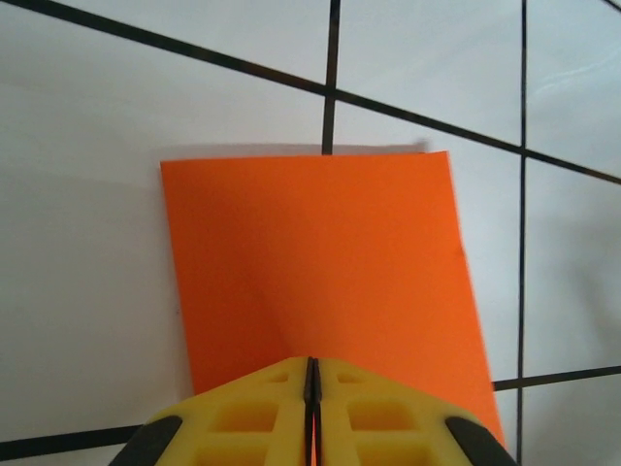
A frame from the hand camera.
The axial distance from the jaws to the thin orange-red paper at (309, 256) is 1.3 cm.
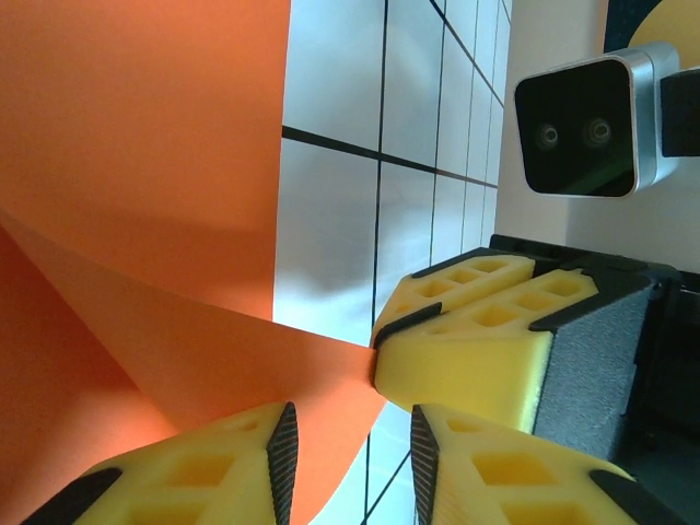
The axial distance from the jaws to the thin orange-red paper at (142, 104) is 3.2 cm.
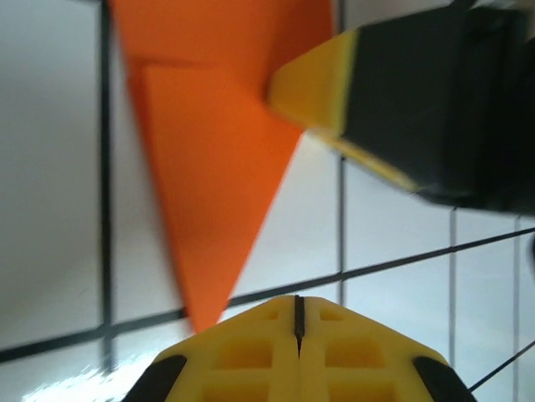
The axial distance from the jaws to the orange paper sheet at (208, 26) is 7.1 cm.
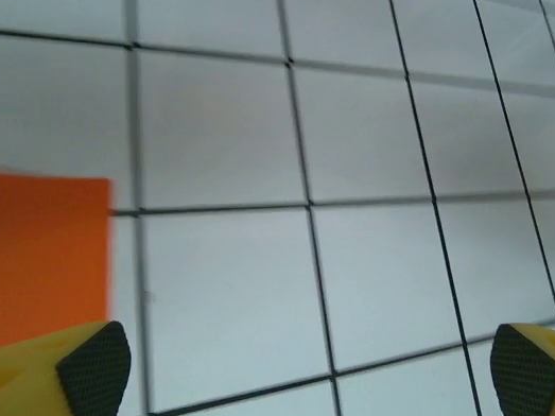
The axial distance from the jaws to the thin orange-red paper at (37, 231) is 10.0 cm.
